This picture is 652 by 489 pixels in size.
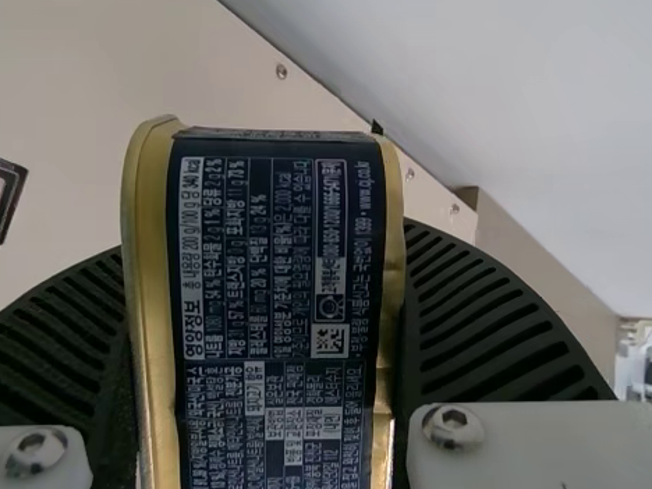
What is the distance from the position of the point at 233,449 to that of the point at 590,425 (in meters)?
0.06

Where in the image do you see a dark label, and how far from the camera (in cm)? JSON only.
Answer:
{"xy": [279, 454], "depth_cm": 10.5}

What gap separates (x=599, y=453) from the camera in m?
0.07

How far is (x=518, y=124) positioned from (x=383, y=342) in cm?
60.3

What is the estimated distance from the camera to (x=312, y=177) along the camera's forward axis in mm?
95

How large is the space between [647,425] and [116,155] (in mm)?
386

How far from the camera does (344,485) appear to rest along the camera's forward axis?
4.28 inches

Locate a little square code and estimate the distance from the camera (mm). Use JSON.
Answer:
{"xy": [330, 340], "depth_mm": 100}

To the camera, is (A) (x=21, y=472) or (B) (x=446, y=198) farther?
(B) (x=446, y=198)

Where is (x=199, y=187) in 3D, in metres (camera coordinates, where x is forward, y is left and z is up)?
(0.093, 0.022, 0.010)

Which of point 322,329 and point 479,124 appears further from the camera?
point 479,124

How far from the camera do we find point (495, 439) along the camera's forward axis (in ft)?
0.22

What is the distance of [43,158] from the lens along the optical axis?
1.153 ft

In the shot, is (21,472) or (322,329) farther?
(322,329)

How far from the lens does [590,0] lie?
445 mm

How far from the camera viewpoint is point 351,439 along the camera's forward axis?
0.11m

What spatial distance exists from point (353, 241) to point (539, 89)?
546 millimetres

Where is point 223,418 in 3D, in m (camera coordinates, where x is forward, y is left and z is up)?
(0.102, 0.019, -0.032)

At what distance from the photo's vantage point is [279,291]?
9.7cm
